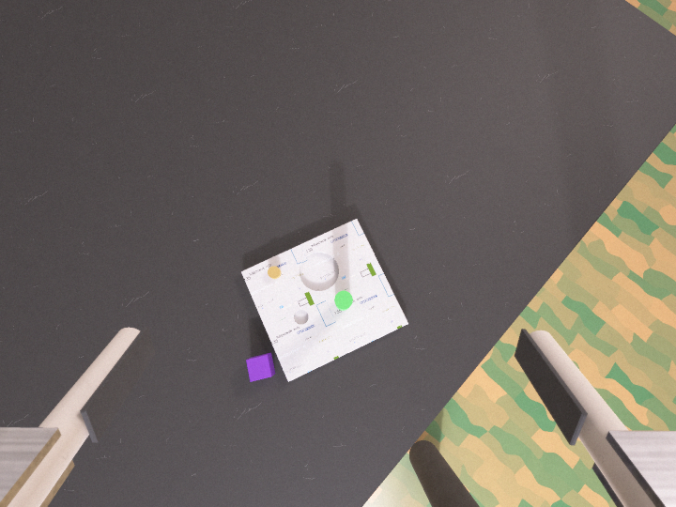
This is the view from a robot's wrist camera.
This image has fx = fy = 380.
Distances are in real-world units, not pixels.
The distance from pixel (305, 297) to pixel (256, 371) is 3.3 inches.
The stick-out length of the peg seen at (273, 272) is 0.3 inches.
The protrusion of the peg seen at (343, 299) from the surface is 2.5 inches.
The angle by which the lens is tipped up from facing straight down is 10 degrees.
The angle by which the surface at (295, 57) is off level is 0 degrees.
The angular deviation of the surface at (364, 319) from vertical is 90 degrees.
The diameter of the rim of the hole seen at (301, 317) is 0.6 inches.
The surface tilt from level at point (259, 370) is 0 degrees.
